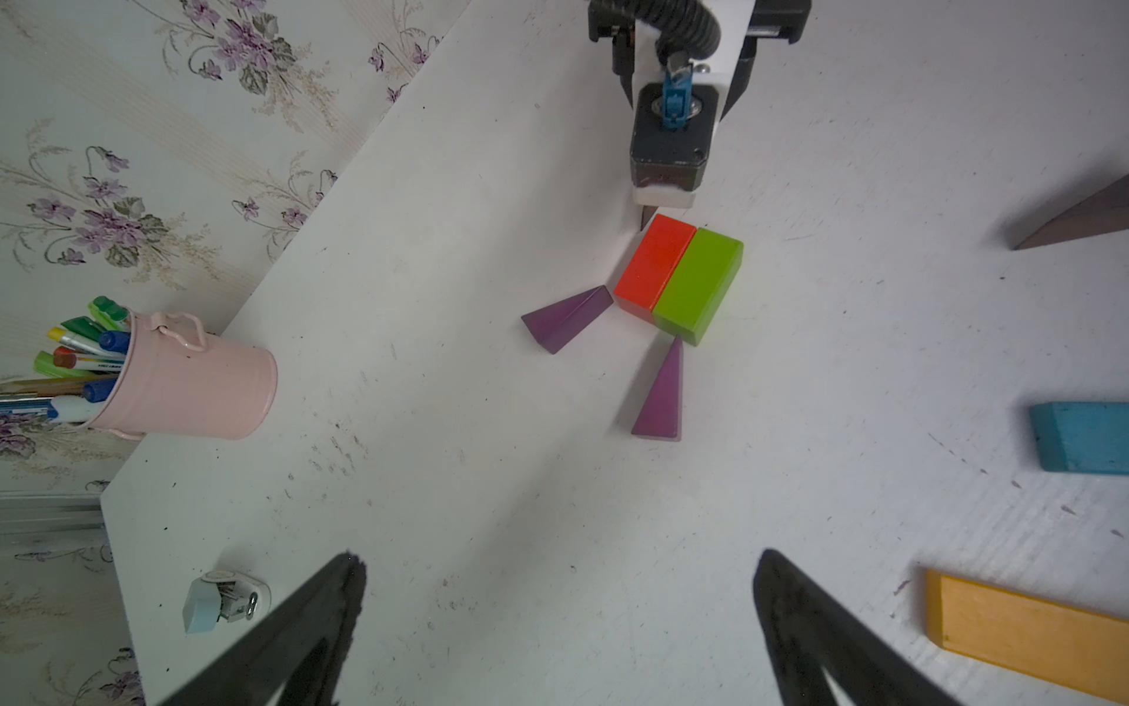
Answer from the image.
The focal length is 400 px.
- Say the depth of the green brick located at (703, 275). No need to be exact.
- Close to 242 mm.
- Would the green brick located at (703, 275) go between two walls 50 mm apart? True or false?
- True
